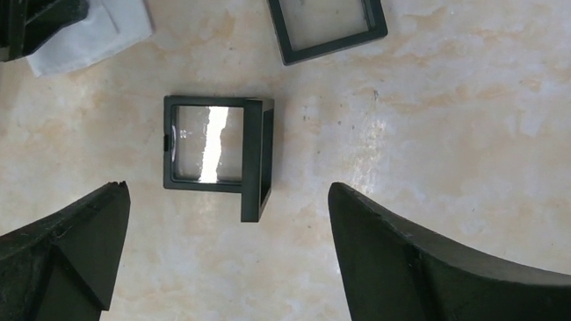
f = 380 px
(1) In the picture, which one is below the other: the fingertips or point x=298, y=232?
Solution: point x=298, y=232
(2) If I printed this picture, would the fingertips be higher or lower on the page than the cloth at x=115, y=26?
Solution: lower
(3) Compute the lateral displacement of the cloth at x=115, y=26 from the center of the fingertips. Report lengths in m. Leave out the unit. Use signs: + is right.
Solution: -0.084
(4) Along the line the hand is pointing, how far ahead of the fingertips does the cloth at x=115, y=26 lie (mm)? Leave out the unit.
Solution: 162
